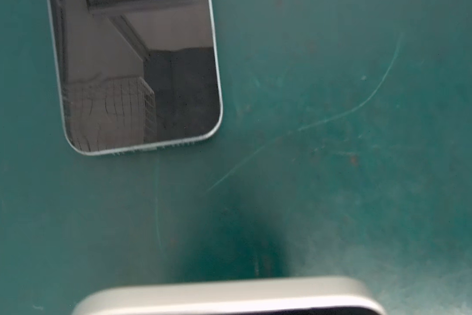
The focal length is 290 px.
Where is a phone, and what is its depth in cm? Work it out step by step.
Location: (132, 21)
Opposite edges: (54, 53), (214, 35)
Size in the image = sqrt((214 - 54)^2 + (53 - 35)^2) = 161 px
True size ≈ 7.4 cm
Depth = focal length * true size / size in the image = 290 * 7.4 / 161 = 13.3 cm
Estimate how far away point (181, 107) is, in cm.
13.0
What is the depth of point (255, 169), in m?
0.133
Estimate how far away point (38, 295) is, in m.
0.138
